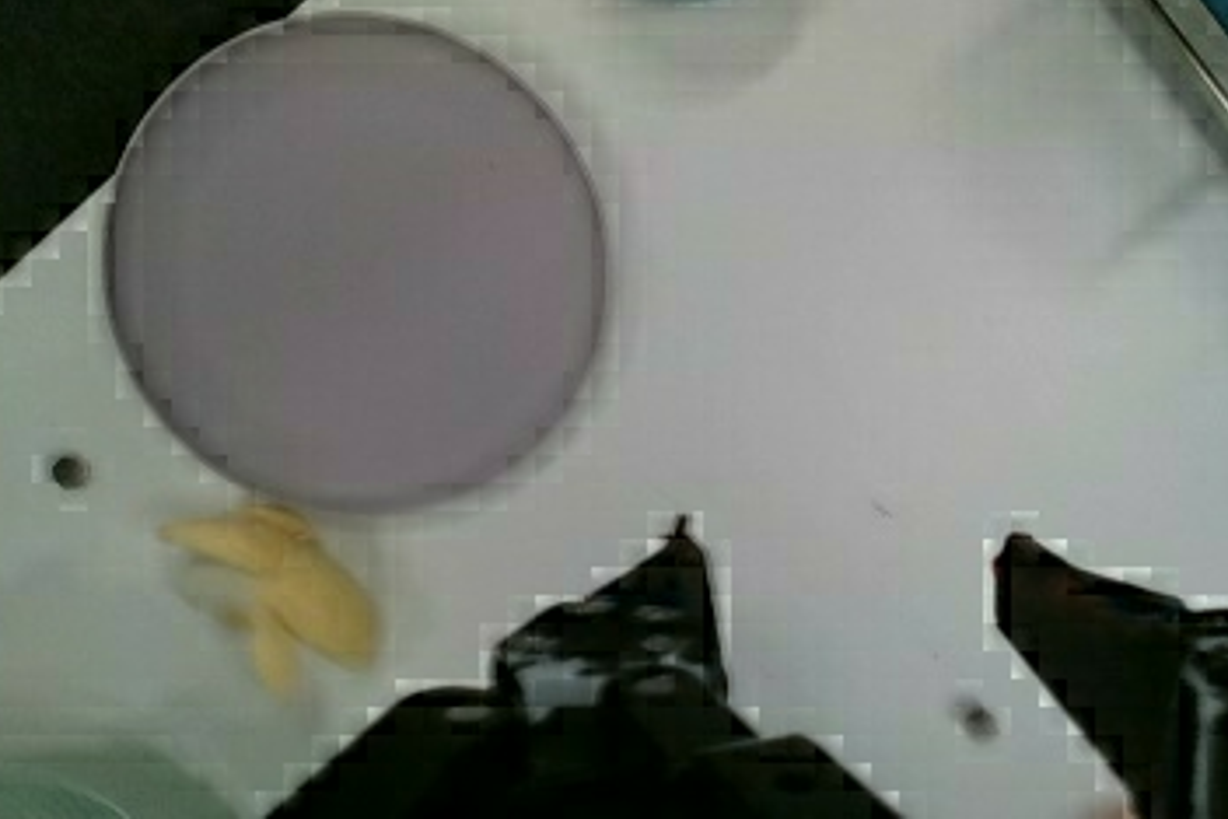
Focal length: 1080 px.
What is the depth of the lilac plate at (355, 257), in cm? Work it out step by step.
True size ≈ 22.8 cm
Opposite edges: (106, 260), (603, 260)
Size in the image = 603 - 106 = 497 px
Distance from the camera = focal length × true size / size in the image = 1080 × 22.8 / 497 = 49.5 cm
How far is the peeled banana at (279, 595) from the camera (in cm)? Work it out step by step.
True size ≈ 9.2 cm
Opposite edges: (210, 515), (337, 664)
Size in the image = √((337 - 210)² + (664 - 515)²) = 196 px
Distance from the camera = focal length × true size / size in the image = 1080 × 9.2 / 196 = 50.7 cm
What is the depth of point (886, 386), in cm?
50.9
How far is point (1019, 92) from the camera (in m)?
0.516
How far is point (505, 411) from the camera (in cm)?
50.4
